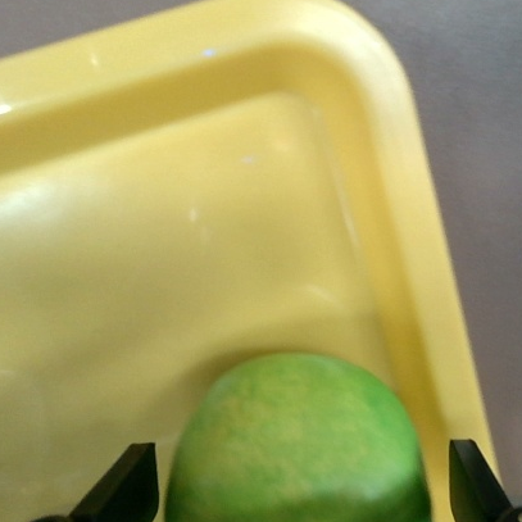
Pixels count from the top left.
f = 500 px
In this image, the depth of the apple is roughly 12.1 centimetres.
